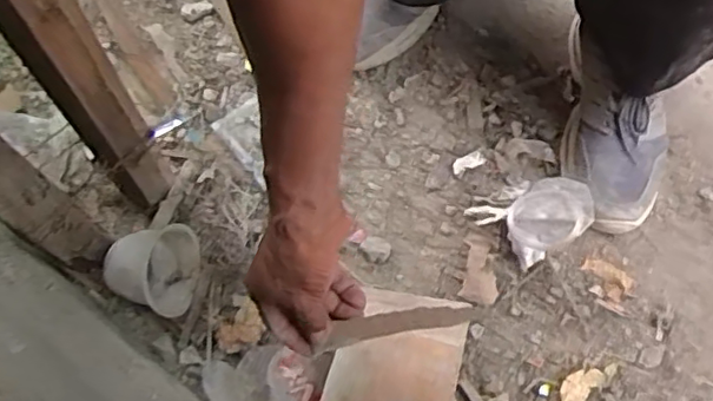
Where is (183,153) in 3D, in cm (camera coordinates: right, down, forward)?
(-19.5, -5.4, 81.3)

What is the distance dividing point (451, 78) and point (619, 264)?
0.28m

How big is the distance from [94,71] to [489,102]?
1.478 ft

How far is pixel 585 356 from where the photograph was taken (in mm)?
705

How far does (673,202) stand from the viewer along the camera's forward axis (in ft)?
2.57

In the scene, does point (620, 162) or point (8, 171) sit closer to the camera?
point (8, 171)

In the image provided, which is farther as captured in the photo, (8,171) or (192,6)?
(192,6)

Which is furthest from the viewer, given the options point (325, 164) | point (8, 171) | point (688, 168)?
point (688, 168)

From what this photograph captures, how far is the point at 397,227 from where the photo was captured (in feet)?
2.53

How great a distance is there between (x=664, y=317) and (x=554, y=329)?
4.62 inches

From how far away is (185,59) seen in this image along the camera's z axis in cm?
85.8

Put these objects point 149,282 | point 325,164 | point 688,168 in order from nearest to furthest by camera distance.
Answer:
point 325,164
point 149,282
point 688,168

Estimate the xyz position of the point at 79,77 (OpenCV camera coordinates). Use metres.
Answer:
(-0.211, -0.095, 0.548)

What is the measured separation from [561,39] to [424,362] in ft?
1.39

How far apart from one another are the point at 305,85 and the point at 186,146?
0.40m

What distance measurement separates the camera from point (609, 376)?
0.70m

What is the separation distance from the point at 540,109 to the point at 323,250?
15.42 inches

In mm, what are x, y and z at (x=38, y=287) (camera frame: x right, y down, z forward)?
(-289, 77, 675)

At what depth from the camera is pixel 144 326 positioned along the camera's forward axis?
0.76m

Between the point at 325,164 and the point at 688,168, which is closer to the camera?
the point at 325,164

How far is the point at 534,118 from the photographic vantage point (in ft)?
2.66

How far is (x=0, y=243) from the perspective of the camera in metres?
0.69

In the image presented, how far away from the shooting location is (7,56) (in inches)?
33.83
